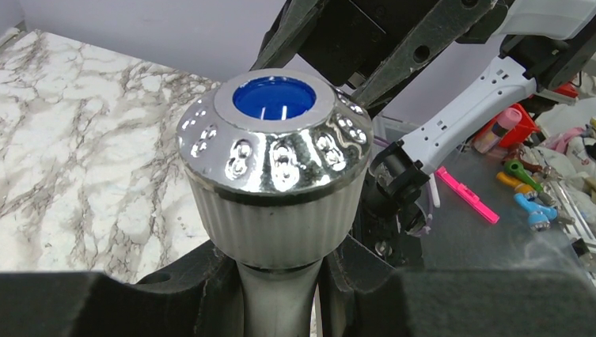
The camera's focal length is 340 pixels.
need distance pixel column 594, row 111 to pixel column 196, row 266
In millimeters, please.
2928 millimeters

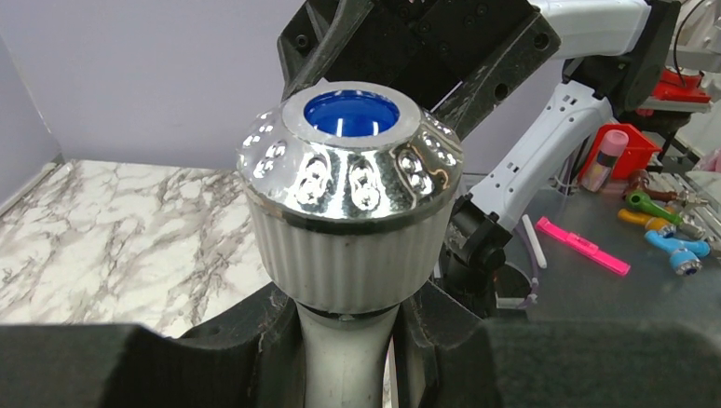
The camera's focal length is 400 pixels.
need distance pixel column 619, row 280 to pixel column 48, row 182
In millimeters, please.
1021 millimeters

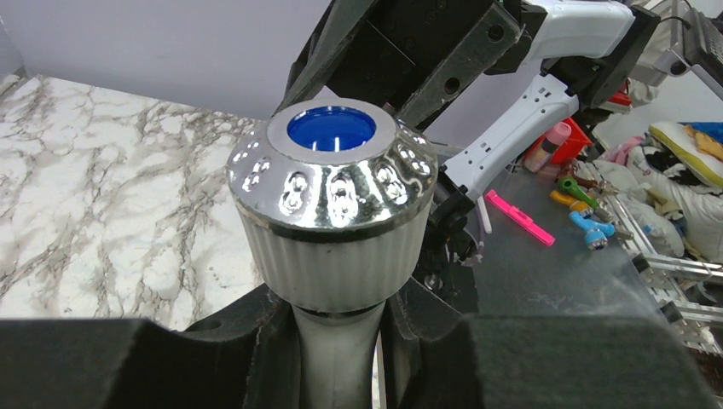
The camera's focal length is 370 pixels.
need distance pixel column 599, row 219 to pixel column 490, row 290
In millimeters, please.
362 millimeters

